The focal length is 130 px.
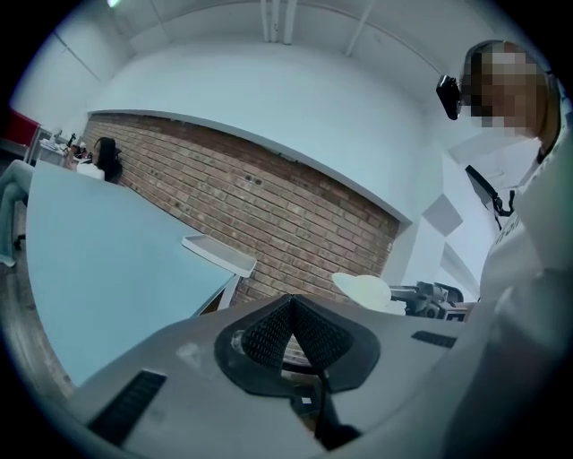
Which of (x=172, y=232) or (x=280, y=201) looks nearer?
(x=172, y=232)

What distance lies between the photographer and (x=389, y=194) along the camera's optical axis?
30.03 inches

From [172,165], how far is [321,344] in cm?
124.9

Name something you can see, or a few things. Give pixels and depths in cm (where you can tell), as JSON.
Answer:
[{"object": "plate", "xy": [363, 290], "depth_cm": 20.8}, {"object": "table", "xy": [84, 261]}, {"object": "point", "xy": [293, 308]}]

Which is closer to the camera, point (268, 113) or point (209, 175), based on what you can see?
point (268, 113)

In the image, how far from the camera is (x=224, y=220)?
0.801 meters

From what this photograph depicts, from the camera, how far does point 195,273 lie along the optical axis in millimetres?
348

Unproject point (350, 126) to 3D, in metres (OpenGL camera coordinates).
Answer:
(0.423, 0.703, -0.747)

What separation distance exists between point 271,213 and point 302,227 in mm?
208

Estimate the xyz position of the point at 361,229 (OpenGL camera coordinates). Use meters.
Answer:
(0.510, 0.003, -0.883)

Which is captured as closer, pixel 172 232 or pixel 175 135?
pixel 172 232

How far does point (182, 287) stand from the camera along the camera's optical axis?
262 mm

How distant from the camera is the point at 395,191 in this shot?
76.9 cm

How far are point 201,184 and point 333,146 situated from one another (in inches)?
34.60

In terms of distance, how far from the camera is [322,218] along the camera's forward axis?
86.0cm

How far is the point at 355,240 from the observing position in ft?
2.880

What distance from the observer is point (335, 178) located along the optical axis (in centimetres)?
80.9

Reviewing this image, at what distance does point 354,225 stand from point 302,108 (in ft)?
2.837
